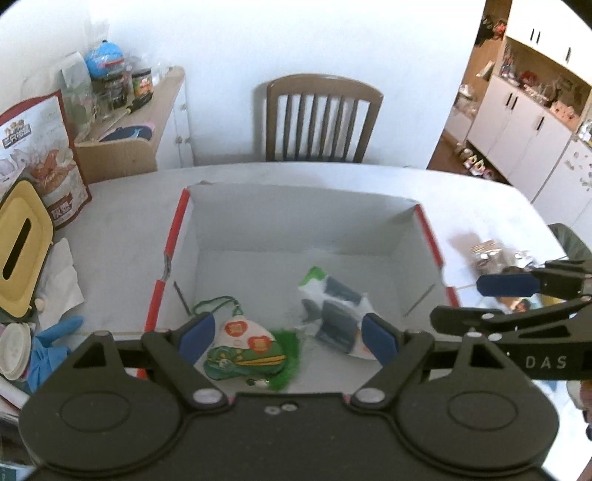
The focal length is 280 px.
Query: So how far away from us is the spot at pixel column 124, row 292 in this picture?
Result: Depth: 31.0 centimeters.
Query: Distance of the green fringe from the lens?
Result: Roughly 27.3 centimeters.
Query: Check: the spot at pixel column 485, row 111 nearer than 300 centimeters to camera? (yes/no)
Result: yes
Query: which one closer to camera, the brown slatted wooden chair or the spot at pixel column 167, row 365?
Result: The spot at pixel column 167, row 365 is nearer.
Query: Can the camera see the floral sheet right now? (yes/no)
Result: no
